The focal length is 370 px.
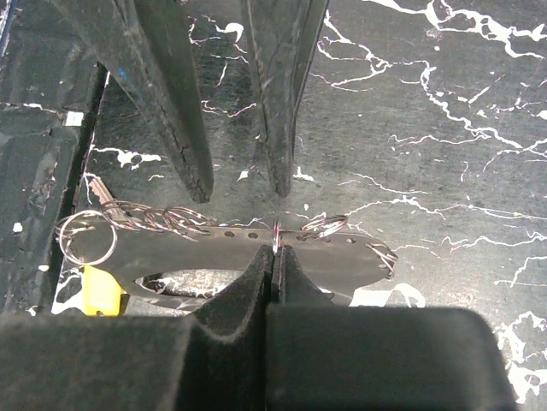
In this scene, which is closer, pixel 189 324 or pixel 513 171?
pixel 189 324

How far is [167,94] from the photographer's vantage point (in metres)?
0.10

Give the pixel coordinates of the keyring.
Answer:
(333, 259)

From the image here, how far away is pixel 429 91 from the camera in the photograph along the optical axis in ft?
0.76

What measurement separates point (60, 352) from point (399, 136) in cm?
22.7

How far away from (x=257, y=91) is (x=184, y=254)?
10.1 centimetres

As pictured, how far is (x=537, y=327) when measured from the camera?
20.8 cm

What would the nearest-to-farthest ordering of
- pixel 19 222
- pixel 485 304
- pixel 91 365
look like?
pixel 91 365 → pixel 485 304 → pixel 19 222

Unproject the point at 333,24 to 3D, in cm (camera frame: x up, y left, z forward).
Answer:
(11.9, -4.0, 24.2)

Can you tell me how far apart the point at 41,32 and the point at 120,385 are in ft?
0.95

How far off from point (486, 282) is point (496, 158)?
0.253 feet

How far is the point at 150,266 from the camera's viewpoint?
0.591 feet

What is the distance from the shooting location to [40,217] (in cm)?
23.2

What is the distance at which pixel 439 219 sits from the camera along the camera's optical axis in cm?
22.0

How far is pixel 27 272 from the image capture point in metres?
0.23

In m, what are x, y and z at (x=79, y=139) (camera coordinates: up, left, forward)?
(0.041, 0.121, 0.238)

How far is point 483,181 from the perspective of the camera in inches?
8.76
